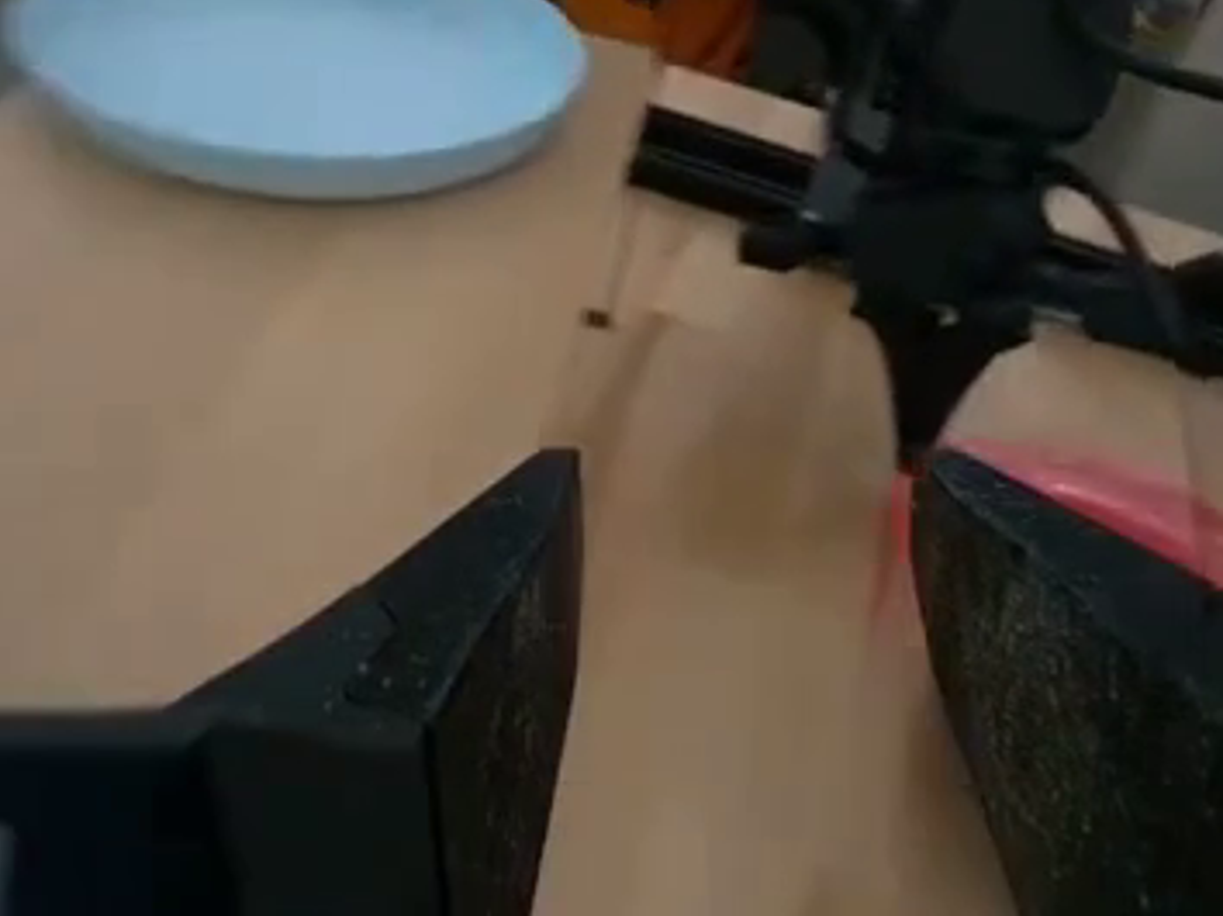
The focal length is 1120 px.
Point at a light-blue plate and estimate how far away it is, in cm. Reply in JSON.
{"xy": [323, 63], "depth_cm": 37.2}
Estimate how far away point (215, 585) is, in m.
0.216
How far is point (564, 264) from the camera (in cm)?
33.2
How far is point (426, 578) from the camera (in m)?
0.076
